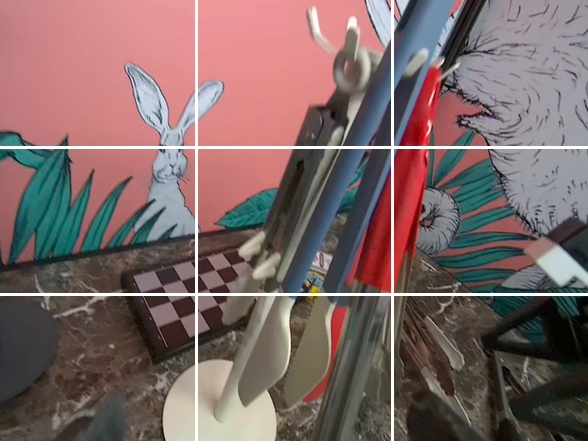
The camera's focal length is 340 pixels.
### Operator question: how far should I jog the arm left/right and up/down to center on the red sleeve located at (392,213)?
Along its own axes, the gripper should go toward the red sleeve located at (392,213) by 0.075 m right and 0.002 m up.

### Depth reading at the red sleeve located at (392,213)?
Measured from the camera, the red sleeve located at (392,213) is 0.192 m away.

